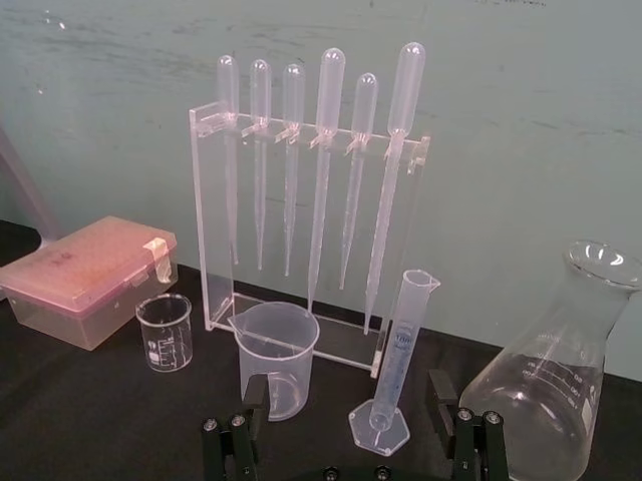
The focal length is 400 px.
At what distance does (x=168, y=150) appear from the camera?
67.4cm

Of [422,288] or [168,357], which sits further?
[168,357]

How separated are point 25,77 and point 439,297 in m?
0.814

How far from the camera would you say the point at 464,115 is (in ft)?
1.682

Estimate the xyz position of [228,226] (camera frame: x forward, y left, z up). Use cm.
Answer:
(32.5, 7.9, 1.6)

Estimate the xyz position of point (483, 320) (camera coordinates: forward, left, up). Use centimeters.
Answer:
(64.5, -25.9, -12.0)

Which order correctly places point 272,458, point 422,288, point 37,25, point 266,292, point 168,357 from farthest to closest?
1. point 37,25
2. point 266,292
3. point 168,357
4. point 272,458
5. point 422,288

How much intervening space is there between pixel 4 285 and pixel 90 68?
0.484m

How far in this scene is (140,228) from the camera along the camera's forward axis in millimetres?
381

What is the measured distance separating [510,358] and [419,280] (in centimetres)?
11.3

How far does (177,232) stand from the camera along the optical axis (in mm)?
758

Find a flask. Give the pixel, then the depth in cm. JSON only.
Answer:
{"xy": [547, 391], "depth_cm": 27.9}

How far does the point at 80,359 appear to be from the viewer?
1.013 feet

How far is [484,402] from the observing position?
295mm

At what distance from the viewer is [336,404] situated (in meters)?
0.295

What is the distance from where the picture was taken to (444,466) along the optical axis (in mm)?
261

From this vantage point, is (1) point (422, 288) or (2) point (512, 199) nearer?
(1) point (422, 288)

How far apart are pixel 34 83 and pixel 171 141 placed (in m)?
0.277
